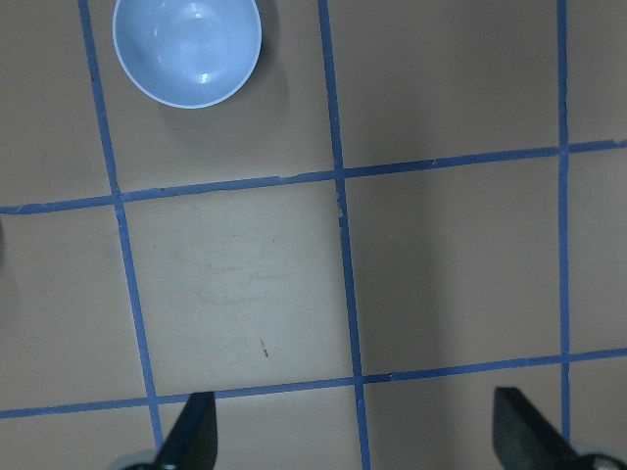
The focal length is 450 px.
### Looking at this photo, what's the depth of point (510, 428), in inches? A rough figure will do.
5 inches

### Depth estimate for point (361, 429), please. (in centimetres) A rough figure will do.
54 centimetres

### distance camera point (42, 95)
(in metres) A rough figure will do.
0.47 metres

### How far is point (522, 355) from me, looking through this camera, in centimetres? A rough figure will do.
52 centimetres

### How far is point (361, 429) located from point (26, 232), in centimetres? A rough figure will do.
44 centimetres

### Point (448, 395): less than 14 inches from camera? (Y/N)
N

